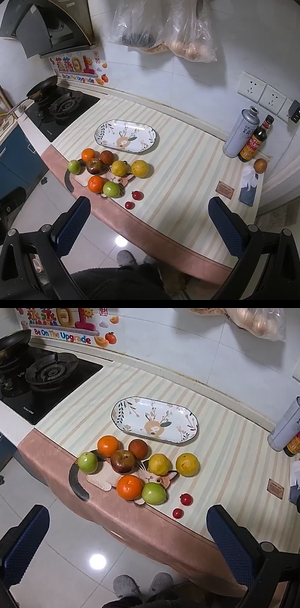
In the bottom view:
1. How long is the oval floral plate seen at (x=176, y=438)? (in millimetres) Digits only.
285
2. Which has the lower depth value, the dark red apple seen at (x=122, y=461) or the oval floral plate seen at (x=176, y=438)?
dark red apple
